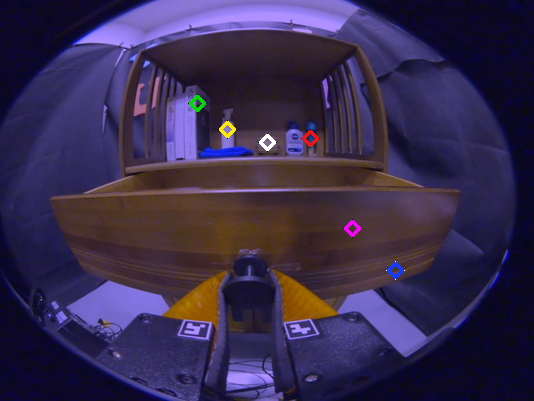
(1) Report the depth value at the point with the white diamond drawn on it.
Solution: Looks like 21.6 inches.
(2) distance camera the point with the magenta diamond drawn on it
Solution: Depth: 5.8 inches.
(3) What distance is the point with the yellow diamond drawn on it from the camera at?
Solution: Roughly 21.9 inches.
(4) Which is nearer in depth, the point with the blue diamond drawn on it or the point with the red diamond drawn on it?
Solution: Closer: the point with the blue diamond drawn on it
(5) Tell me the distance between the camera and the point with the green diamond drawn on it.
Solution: Depth: 17.1 inches.
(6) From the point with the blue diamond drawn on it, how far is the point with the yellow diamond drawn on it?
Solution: About 24.5 inches.
